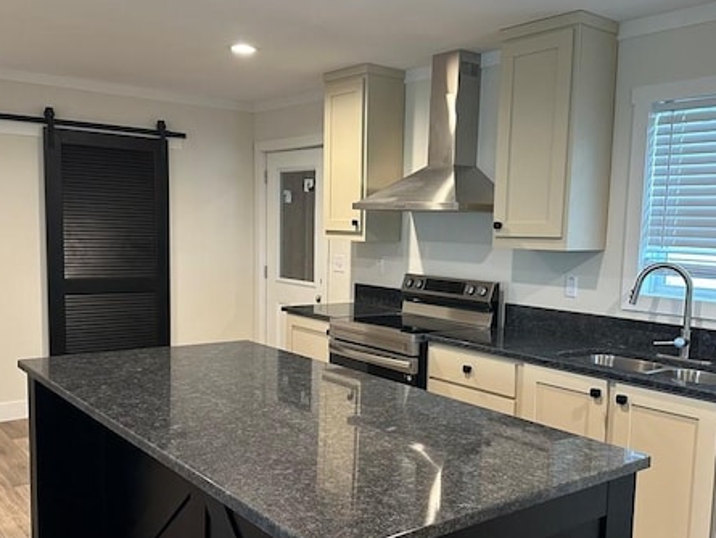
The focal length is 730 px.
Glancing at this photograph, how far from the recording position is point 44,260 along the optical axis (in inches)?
198

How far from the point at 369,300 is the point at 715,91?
247cm

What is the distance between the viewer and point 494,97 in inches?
156

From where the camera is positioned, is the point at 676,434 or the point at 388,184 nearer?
the point at 676,434

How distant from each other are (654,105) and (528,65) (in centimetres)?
59

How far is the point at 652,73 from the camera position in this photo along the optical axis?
3.30 metres

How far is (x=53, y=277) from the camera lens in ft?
16.5

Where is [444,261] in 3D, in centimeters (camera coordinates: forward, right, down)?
(433, 52, -4)

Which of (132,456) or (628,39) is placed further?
(628,39)

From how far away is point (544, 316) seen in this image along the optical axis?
373cm

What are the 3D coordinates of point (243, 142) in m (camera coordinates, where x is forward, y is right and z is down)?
(5.95, -0.93, -1.02)

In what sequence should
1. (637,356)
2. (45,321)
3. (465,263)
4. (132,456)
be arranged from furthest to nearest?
(45,321), (465,263), (637,356), (132,456)

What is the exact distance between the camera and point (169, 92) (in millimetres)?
5472

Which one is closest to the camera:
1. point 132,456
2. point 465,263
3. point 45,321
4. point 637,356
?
point 132,456

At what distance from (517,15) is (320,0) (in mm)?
878

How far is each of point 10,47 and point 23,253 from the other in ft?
4.67

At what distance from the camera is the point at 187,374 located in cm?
248

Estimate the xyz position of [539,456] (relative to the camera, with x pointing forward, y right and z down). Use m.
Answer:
(1.67, 0.42, 0.44)

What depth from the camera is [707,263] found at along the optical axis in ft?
10.3

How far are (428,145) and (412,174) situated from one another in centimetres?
19

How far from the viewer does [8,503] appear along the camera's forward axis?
3.58 meters

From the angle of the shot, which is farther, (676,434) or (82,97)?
(82,97)

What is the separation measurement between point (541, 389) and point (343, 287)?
228cm
